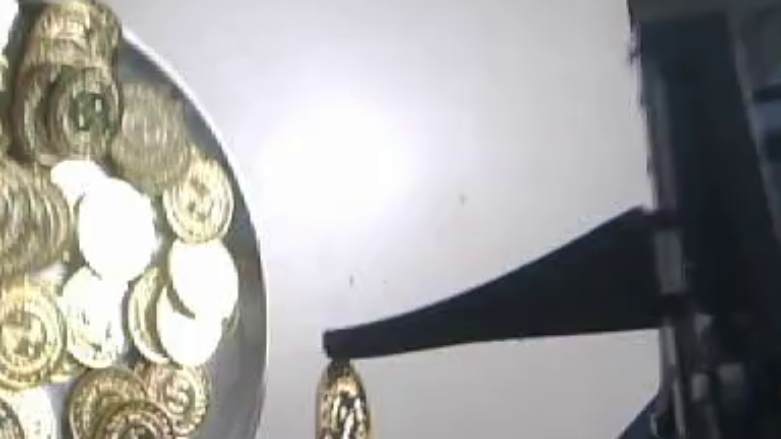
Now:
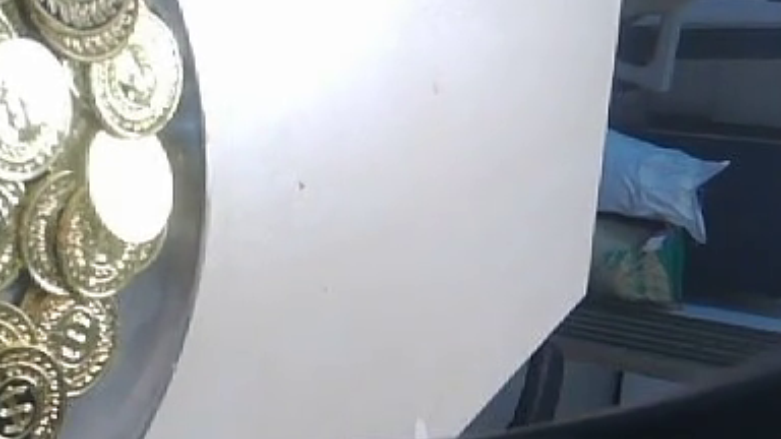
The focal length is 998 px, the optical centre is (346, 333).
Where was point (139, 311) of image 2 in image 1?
[224, 377]
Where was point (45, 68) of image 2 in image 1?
[131, 199]
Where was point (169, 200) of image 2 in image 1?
[236, 289]
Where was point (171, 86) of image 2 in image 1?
[225, 206]
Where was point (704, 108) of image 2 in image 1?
out of view
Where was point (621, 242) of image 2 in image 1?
hidden
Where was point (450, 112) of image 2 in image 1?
[480, 218]
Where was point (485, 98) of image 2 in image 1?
[513, 205]
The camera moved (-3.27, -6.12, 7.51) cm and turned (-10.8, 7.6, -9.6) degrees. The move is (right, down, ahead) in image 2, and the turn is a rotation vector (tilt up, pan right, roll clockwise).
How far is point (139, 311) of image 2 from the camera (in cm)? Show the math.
In image 1: (224, 377)
Lens distortion: small
With the camera's turn undone = (224, 377) rotated by (10.8, -7.6, 9.6) degrees = (95, 154)
Disparity in y = 154 - 311 = -157 px
Pixels from centre = 154 - 333 = -179 px
Depth = (focal length × move down - pixels from centre × move ahead) / disparity = (998 × (-6.12) - (-179) × 7.51) / (-157) = (-6107.76 - (-1344.29)) / (-157) = -4763.47 / (-157) = 30.3 cm
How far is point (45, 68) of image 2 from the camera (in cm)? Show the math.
In image 1: (131, 199)
Lens distortion: small
With the camera's turn undone = (131, 199) rotated by (10.8, -7.6, 9.6) degrees = (18, -58)
Disparity in y = -58 - 68 = -126 px
Pixels from centre = -58 - 333 = -391 px
Depth = (focal length × move down - pixels from centre × move ahead) / disparity = (998 × (-6.12) - (-391) × 7.51) / (-126) = (-6107.76 - (-2936.41)) / (-126) = -3171.35 / (-126) = 25.2 cm
